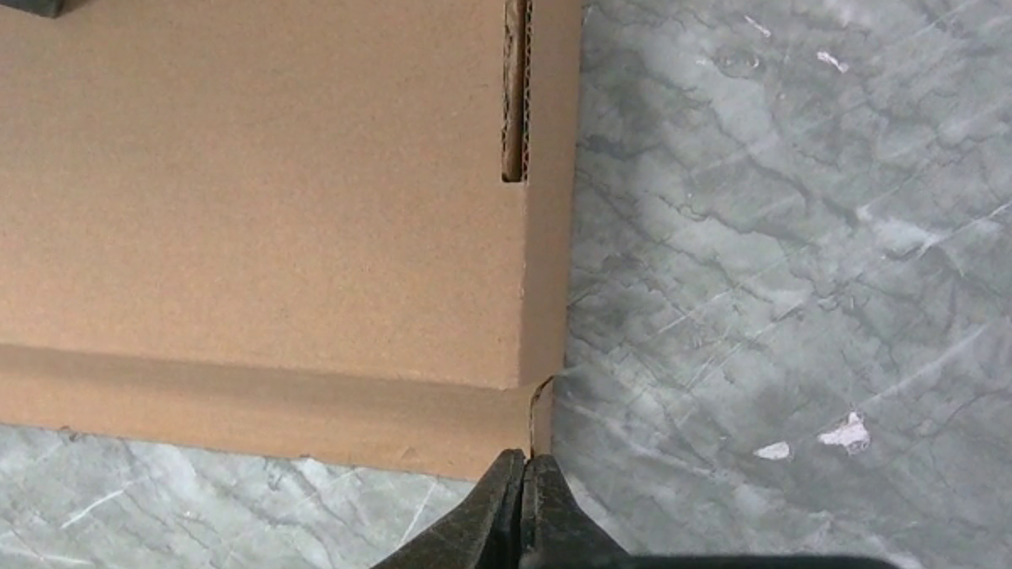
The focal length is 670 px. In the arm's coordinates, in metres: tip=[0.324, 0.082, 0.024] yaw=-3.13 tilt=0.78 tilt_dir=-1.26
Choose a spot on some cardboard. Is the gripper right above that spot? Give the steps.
Cardboard: pixel (276, 247)
Going straight down, the gripper lands at: (559, 443)
Offset right in the image ≈ -0.054 m
Offset up in the image ≈ 0.047 m
Image right, in the arm's axes = (cos(yaw), sin(yaw)) = (cos(-3.13), sin(-3.13)) = (-1.000, -0.012)
Image up, in the arm's axes = (-sin(yaw), cos(yaw)) = (0.012, -1.000)
Move = offset right × image right + offset up × image up = -0.054 × (-1.000, -0.012) + 0.047 × (0.012, -1.000) = (0.055, -0.046) m
Goal = tip + move = (0.324, 0.082) + (0.055, -0.046) = (0.379, 0.036) m
Distance to move = √(0.055² + (-0.046)²) = 0.072 m
Lined up (within 0.02 m)? 0.072 ≥ 0.02, so no
